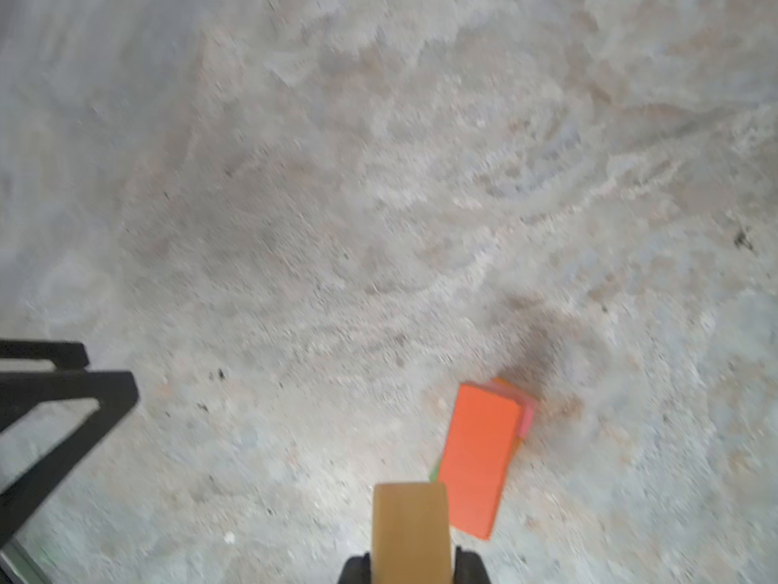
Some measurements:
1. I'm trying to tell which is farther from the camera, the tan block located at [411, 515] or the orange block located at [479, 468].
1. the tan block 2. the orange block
2
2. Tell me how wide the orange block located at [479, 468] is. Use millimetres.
29 millimetres
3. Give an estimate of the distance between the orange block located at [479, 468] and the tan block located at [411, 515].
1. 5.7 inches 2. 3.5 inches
1
